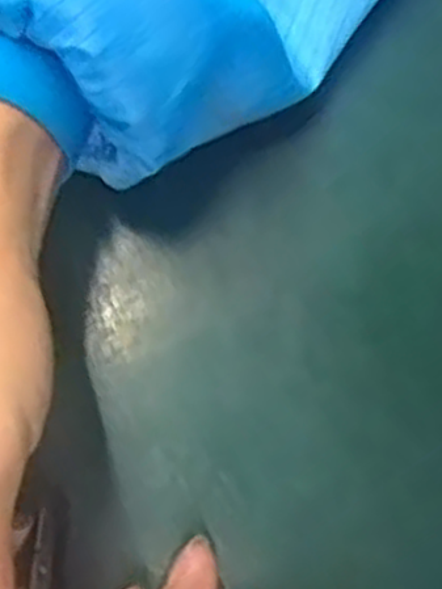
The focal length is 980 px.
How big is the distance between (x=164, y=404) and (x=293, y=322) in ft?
0.159

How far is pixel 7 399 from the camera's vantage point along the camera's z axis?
0.734ft

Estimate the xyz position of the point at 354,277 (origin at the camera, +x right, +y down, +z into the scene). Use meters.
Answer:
(0.043, -0.006, 0.324)

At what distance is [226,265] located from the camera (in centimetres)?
32.2

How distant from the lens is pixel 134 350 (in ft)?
1.038

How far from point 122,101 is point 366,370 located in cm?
12.2

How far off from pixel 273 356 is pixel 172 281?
0.130 ft

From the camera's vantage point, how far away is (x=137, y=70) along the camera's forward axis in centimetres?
24.8

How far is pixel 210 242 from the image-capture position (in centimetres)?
32.3

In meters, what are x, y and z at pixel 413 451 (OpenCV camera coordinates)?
(0.058, 0.046, 0.312)

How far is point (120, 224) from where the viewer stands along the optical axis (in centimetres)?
32.3

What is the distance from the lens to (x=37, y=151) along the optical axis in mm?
254

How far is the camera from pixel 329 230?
0.327m

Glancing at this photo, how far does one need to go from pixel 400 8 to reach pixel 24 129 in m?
0.155

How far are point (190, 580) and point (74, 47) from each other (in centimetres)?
14.0

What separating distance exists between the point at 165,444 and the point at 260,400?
32 millimetres

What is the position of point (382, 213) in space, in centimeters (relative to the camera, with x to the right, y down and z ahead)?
(5.3, -2.7, 32.9)

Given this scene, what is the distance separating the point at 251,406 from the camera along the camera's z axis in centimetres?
31.5
